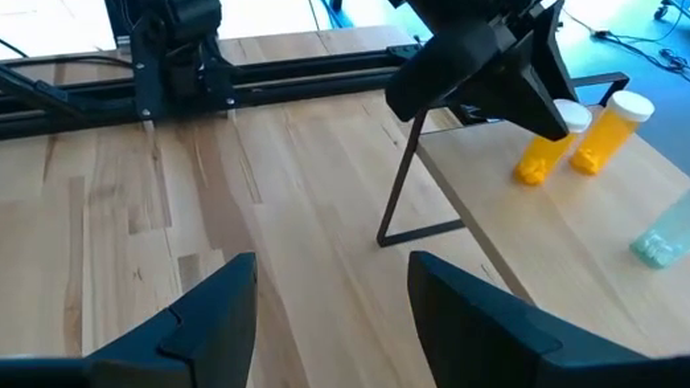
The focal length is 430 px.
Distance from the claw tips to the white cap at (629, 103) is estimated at 11.7 in.
